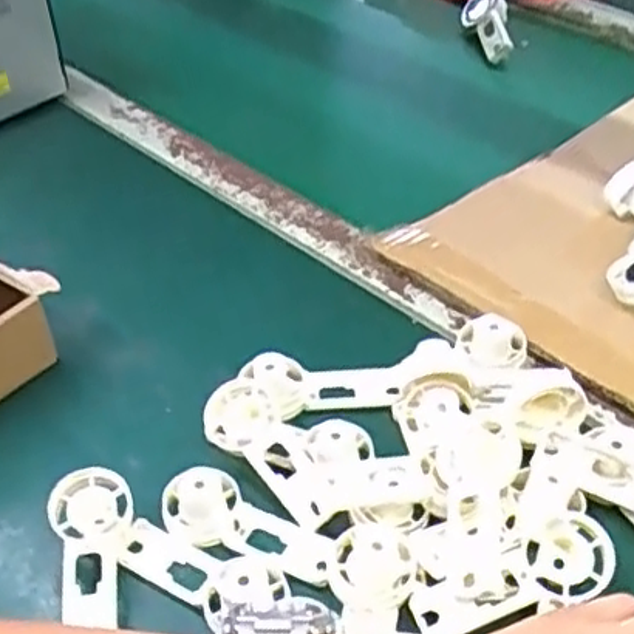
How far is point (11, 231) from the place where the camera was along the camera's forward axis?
2.262ft

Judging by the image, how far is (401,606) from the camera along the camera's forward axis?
40.0 centimetres

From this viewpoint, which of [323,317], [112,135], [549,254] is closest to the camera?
[323,317]

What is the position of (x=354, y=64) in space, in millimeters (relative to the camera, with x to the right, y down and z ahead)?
(39, -261, 955)

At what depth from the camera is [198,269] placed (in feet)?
1.940

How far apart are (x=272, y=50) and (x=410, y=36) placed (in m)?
0.154

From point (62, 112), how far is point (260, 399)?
410mm

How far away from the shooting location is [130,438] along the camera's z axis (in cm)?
49.6

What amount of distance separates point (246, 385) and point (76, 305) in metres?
0.158

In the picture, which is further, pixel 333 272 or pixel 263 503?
pixel 333 272

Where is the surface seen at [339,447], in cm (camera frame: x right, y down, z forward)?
(1.1, 6.7, 45.7)

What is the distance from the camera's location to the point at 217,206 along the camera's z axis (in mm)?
658

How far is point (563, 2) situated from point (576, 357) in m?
0.541

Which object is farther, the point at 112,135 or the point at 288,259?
the point at 112,135

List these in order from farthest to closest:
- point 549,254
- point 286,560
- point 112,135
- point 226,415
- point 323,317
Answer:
point 112,135 → point 549,254 → point 323,317 → point 226,415 → point 286,560

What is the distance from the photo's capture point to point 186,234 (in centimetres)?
61.9

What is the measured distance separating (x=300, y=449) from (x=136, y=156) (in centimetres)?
33.2

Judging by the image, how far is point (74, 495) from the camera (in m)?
0.432

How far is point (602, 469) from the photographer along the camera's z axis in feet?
1.463

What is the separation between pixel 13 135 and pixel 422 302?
38.5 centimetres

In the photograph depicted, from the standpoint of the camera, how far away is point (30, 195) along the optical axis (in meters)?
0.680

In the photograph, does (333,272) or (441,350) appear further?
(333,272)

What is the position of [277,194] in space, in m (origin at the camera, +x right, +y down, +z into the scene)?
(-0.029, -0.090, 0.667)
